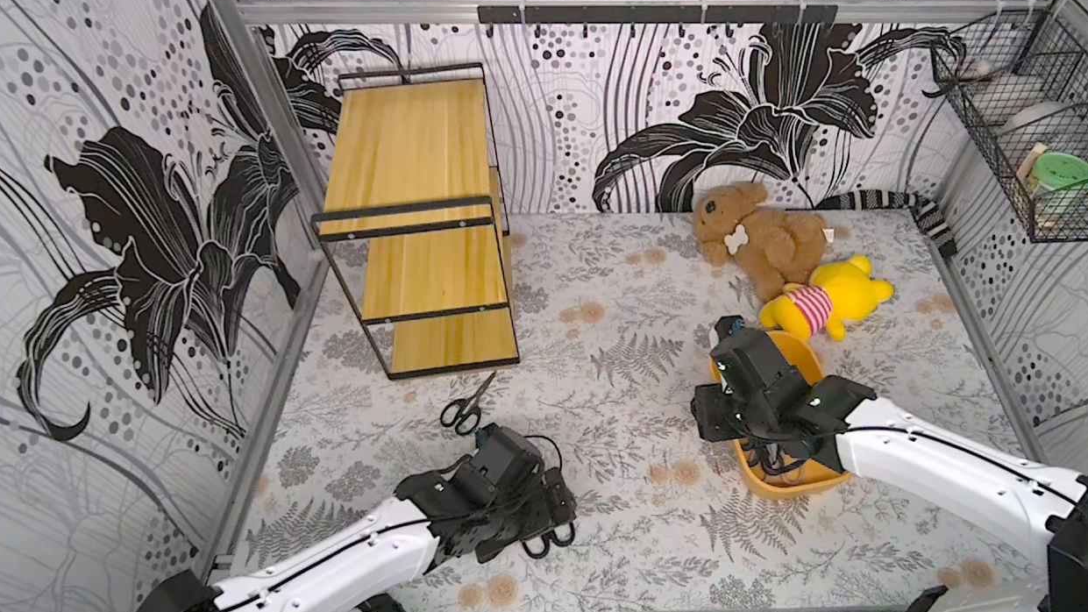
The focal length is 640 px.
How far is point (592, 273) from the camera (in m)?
1.152
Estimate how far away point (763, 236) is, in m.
1.064
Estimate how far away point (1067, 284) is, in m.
0.938
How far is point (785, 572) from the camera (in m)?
0.824
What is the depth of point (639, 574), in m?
0.827
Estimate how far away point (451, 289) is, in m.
0.907
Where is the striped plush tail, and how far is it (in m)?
(931, 220), 1.233 m
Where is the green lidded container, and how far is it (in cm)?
(1056, 170), 80.9 cm
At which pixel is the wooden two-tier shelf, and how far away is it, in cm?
(421, 252), 94.9 cm
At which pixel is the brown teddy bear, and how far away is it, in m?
(776, 251), 1.034 m
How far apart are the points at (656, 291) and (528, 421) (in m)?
0.326
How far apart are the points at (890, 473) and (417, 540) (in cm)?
41.6
